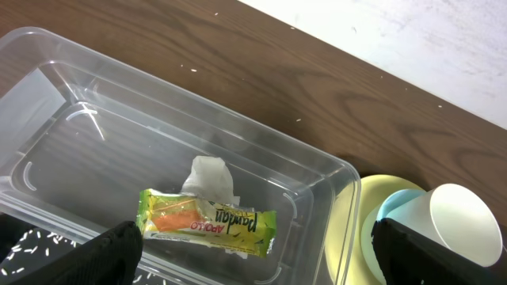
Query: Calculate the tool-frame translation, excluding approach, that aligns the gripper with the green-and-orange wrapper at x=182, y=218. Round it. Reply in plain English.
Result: Move the gripper 7 cm to the left and 10 cm down.
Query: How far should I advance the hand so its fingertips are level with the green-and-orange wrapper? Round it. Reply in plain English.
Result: Roughly 12 cm ahead of the tips.
